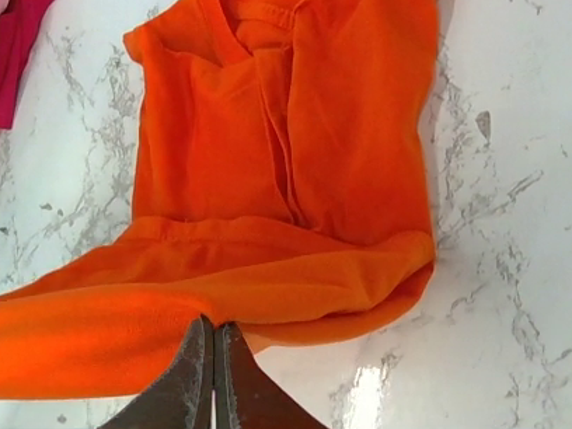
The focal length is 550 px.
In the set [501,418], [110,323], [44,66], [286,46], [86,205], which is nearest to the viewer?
[110,323]

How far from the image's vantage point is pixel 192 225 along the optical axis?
35.3 cm

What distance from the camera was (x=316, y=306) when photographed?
216 mm

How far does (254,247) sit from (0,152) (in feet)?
1.114

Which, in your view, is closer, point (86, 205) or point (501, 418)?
point (501, 418)

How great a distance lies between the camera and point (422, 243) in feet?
0.947

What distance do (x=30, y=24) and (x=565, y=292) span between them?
19.55 inches

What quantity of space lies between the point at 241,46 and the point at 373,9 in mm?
98

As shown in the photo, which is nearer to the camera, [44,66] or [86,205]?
[86,205]

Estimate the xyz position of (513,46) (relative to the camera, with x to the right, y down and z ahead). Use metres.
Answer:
(0.117, -0.086, 0.306)

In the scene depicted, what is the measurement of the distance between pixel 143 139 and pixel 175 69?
0.056m

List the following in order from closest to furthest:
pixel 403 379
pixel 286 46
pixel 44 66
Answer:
pixel 403 379 → pixel 286 46 → pixel 44 66

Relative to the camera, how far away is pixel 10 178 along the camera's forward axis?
50.5cm

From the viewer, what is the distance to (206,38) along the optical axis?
38.6 centimetres

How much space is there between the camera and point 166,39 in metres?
0.397

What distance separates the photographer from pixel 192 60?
38.3 centimetres

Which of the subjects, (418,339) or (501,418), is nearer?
(501,418)

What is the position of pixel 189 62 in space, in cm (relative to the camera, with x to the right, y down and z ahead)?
(-6.7, -10.5, 38.4)

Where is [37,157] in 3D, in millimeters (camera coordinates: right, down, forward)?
(-230, -53, 489)

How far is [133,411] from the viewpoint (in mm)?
83

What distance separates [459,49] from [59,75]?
0.353 metres

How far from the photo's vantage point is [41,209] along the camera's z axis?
18.60 inches

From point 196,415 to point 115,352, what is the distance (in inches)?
3.79
